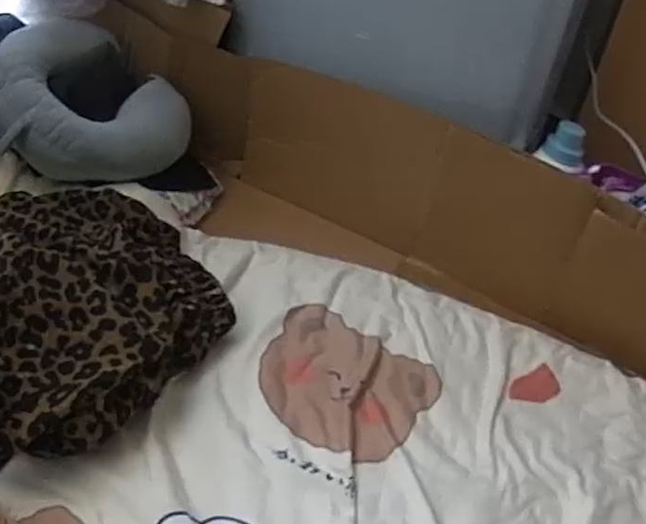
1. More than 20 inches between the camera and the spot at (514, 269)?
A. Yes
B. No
A
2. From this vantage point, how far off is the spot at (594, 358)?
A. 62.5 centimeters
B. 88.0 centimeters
A
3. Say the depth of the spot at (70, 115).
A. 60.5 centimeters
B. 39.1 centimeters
A
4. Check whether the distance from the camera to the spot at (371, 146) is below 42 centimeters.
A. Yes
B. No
B
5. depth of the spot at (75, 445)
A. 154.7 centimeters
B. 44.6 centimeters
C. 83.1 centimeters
B
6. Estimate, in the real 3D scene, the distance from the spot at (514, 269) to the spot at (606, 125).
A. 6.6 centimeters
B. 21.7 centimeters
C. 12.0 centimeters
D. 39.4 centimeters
B
